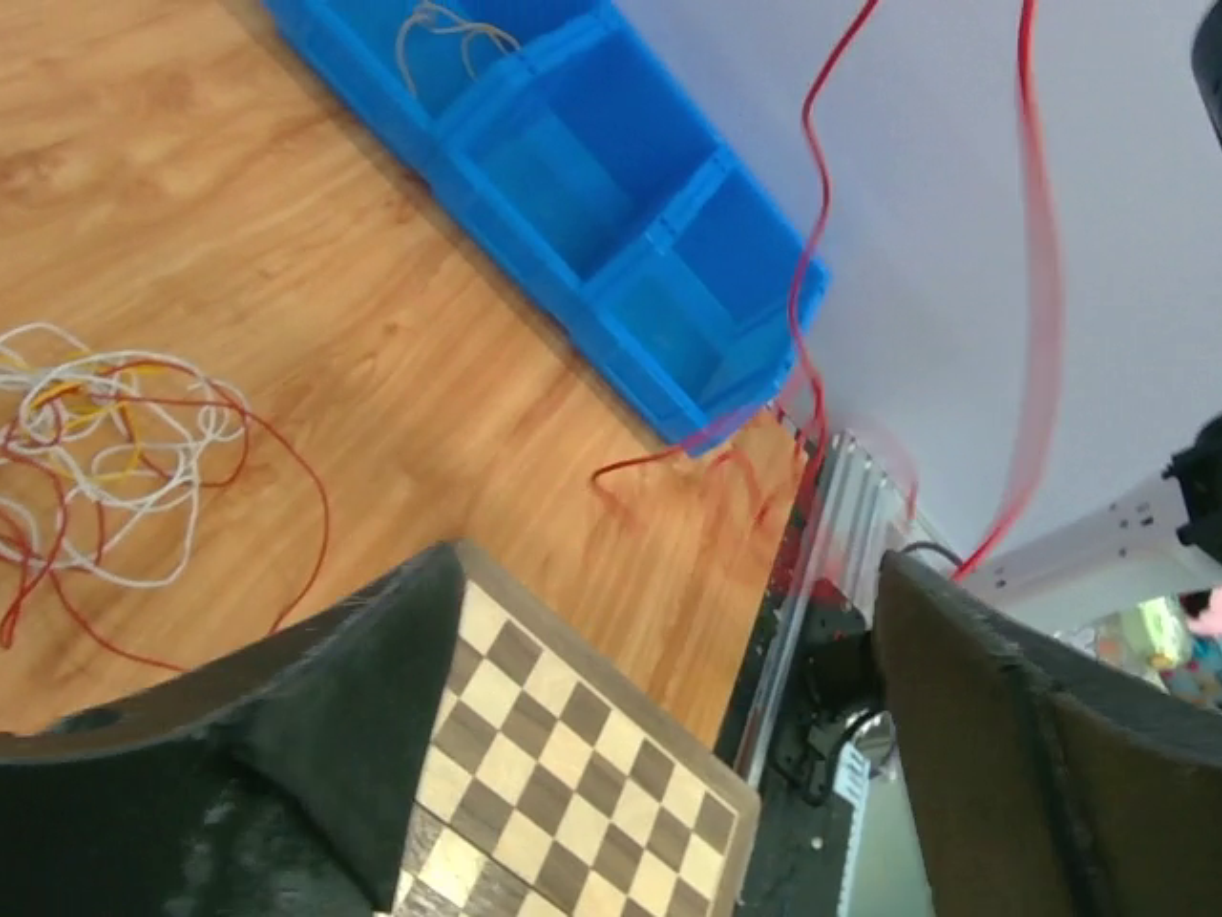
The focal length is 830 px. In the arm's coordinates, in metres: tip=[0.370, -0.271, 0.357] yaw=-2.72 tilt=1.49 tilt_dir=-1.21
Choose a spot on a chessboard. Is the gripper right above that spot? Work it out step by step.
Chessboard: pixel (587, 816)
Where the gripper would land: (194, 825)
Error right in the picture ≈ 0.203 m
Error up in the picture ≈ 0.026 m
Picture right, in the arm's axes = (cos(yaw), sin(yaw)) = (cos(-2.72), sin(-2.72)) = (-0.912, -0.409)
Picture up, in the arm's axes = (-sin(yaw), cos(yaw)) = (0.409, -0.912)
Move = error right · picture right + error up · picture up = 0.203 · (-0.912, -0.409) + 0.026 · (0.409, -0.912) = (-0.175, -0.107) m
New position = tip + move = (0.370, -0.271) + (-0.175, -0.107) = (0.195, -0.378) m
Distance to move = √((-0.175)² + (-0.107)²) = 0.205 m
Lined up (within 0.02 m)? 0.205 ≥ 0.02, so no
